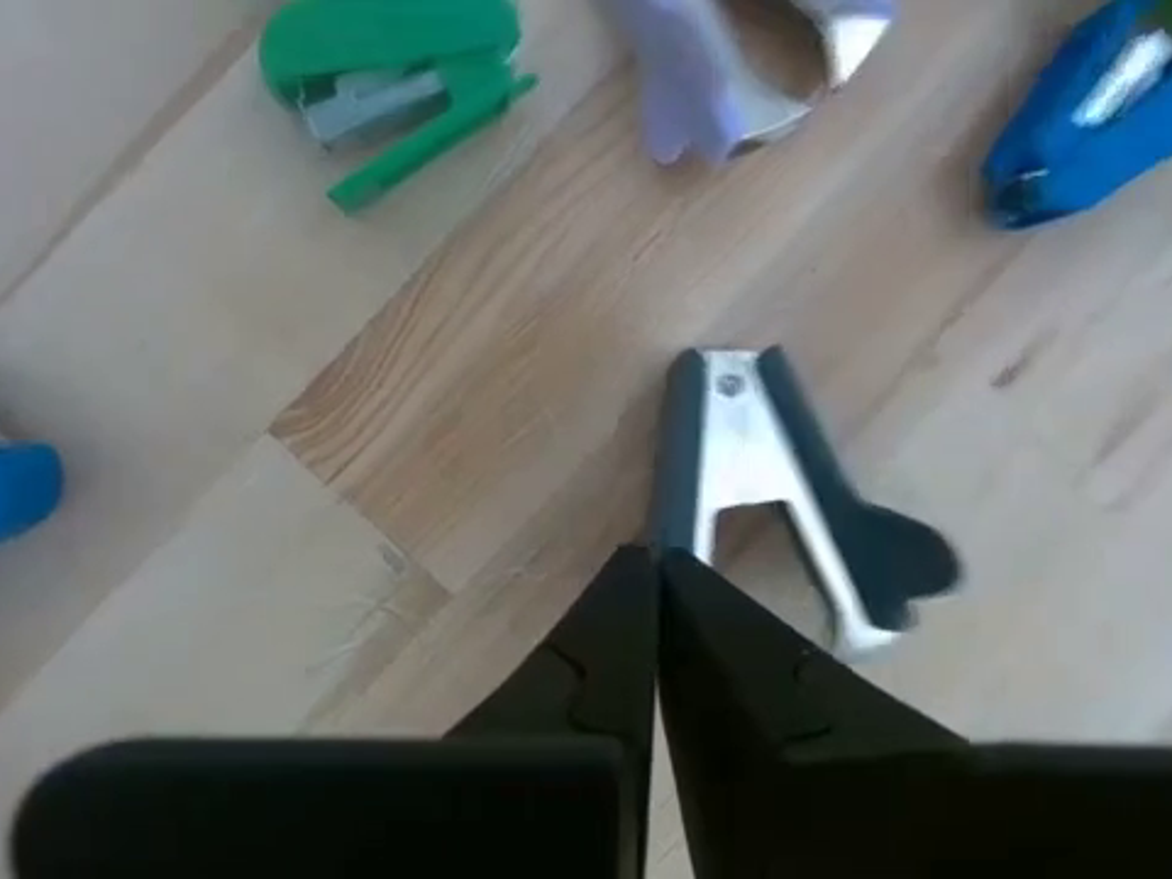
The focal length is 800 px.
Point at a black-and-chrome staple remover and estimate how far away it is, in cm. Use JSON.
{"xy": [789, 489], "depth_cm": 13.3}
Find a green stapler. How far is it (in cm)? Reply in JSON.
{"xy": [391, 79], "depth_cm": 11.9}
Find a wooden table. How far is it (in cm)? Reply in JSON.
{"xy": [164, 343], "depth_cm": 13.1}
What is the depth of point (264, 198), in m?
0.13
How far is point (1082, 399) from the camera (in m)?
0.16
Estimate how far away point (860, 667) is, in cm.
15.6
